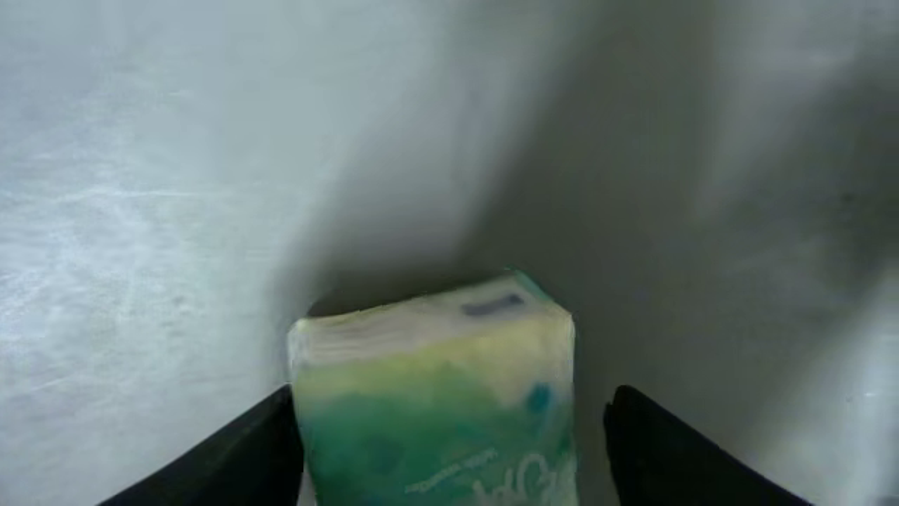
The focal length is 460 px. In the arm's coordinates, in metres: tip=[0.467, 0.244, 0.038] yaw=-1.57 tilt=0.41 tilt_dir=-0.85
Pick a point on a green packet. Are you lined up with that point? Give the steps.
Green packet: pixel (431, 374)
Where the gripper would land: (447, 415)
Error right in the picture: about -0.008 m
Error up in the picture: about 0.017 m
Picture right, in the arm's axes = (cos(yaw), sin(yaw)) = (cos(-1.57), sin(-1.57)) = (0.001, -1.000)
Picture up, in the arm's axes = (-sin(yaw), cos(yaw)) = (1.000, 0.001)
Move = error right * picture right + error up * picture up = -0.008 * (0.001, -1.000) + 0.017 * (1.000, 0.001) = (0.017, 0.008) m
Goal = tip + move = (0.467, 0.244) + (0.017, 0.008) = (0.484, 0.252) m
Distance to move = sqrt(0.017^2 + 0.008^2) = 0.019 m
Lined up (within 0.02 m)? 0.019 < 0.02, so yes
